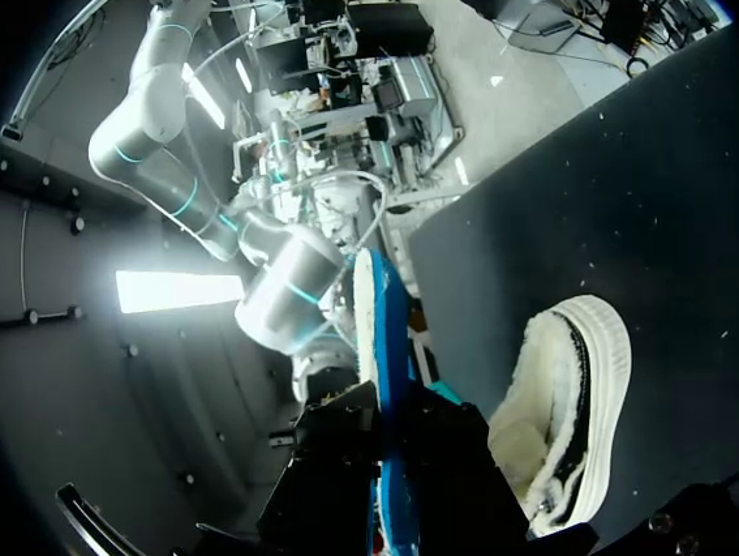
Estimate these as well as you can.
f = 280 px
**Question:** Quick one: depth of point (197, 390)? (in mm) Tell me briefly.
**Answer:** Looking through the camera, point (197, 390) is about 2729mm away.

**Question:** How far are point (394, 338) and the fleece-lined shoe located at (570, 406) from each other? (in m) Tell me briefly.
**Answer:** The distance from point (394, 338) to the fleece-lined shoe located at (570, 406) is 0.121m.

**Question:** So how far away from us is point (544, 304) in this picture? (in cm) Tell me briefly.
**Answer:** Relative to the camera, point (544, 304) sits at a depth of 21.1cm.

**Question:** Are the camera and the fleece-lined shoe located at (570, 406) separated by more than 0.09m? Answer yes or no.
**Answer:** yes

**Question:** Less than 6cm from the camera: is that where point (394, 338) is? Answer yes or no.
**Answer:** no

